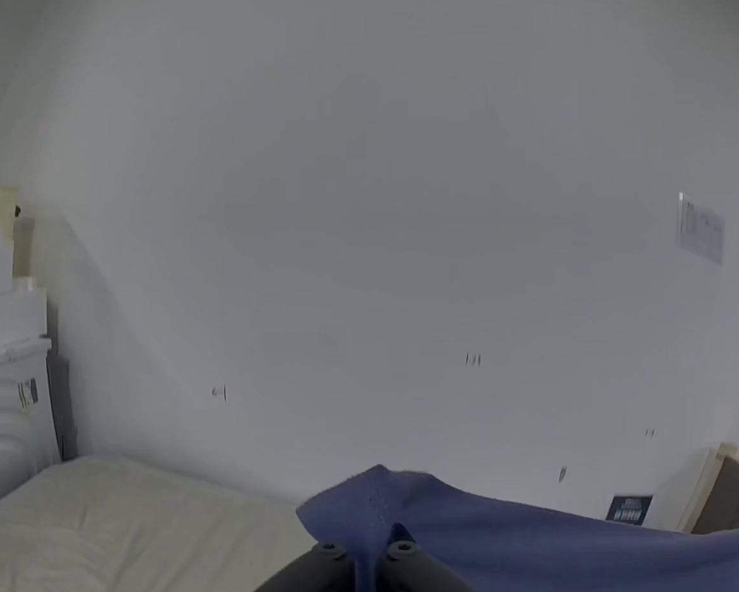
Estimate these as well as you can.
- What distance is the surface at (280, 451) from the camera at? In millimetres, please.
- 889mm, roughly.
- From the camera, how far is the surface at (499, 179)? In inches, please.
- The surface at (499, 179) sits about 32.7in away.
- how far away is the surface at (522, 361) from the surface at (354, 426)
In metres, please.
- Just about 0.454m.
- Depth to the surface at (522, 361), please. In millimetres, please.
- I'd estimate 834mm.
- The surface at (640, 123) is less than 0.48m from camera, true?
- Nope.
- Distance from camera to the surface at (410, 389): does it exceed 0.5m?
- Yep.
